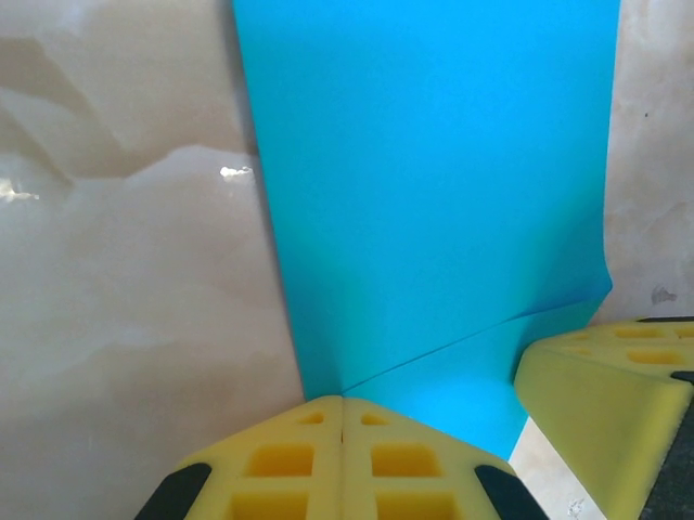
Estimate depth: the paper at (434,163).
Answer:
3.6 in.
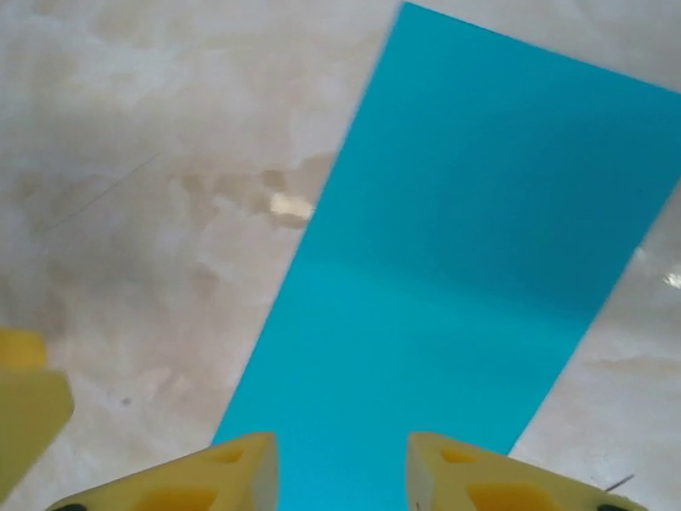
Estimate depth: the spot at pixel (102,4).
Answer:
7.8 in.
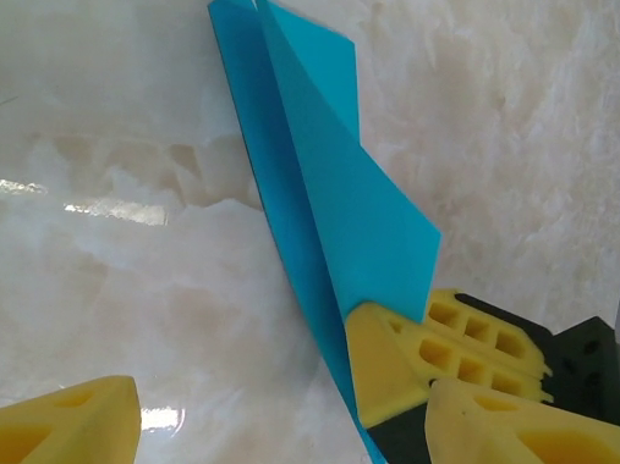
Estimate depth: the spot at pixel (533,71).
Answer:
13.6 in.
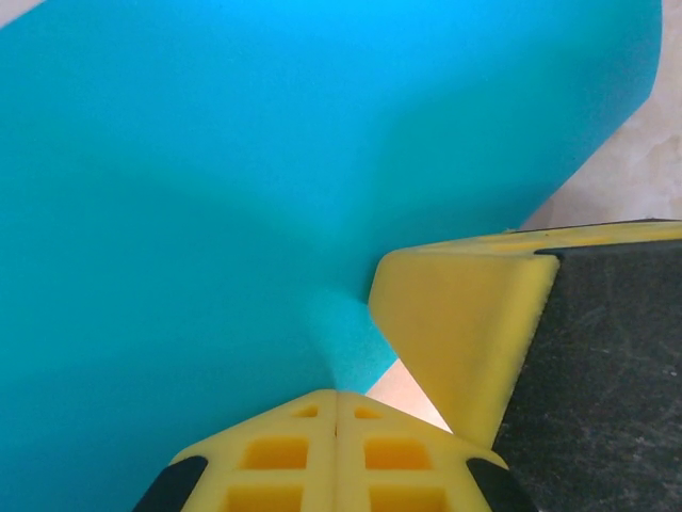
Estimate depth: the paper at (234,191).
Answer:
3.1 in.
